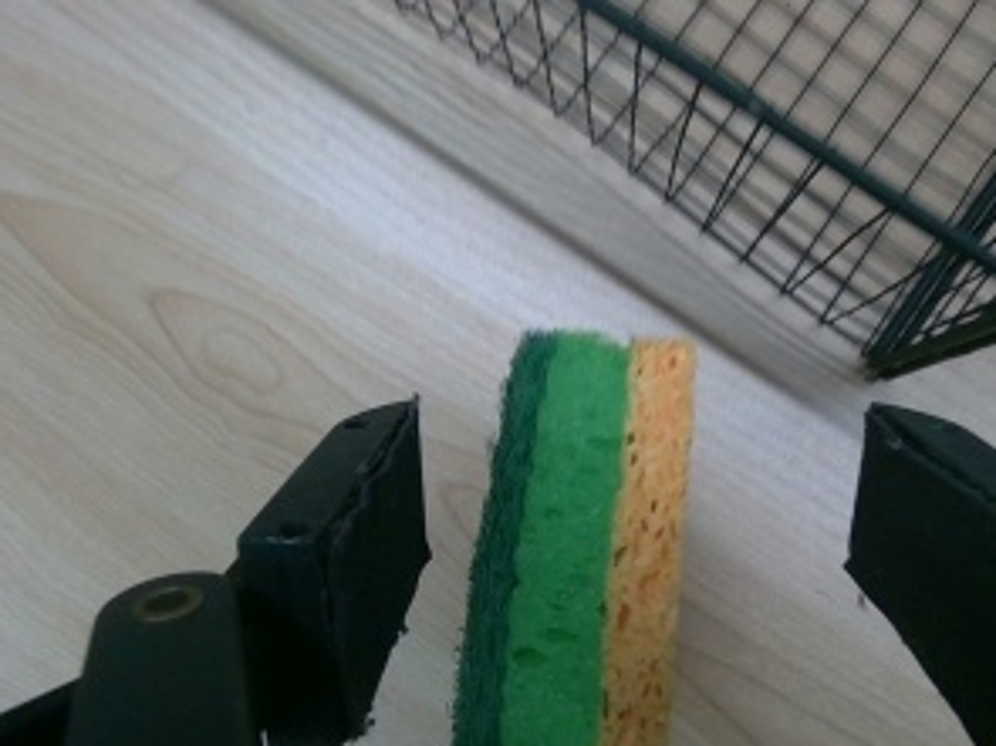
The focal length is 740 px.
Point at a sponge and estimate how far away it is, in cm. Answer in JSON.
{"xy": [575, 582], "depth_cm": 9.2}
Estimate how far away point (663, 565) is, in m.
0.09
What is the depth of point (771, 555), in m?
0.19
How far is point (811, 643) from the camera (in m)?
0.19
